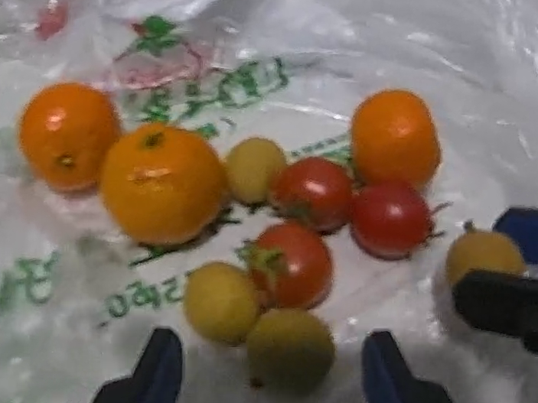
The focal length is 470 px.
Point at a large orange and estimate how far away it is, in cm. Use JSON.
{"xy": [396, 144], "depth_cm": 16.0}
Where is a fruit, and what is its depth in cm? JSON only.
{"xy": [70, 126], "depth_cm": 16.8}
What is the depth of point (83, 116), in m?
0.17
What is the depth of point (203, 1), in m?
0.21
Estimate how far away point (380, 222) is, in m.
0.15
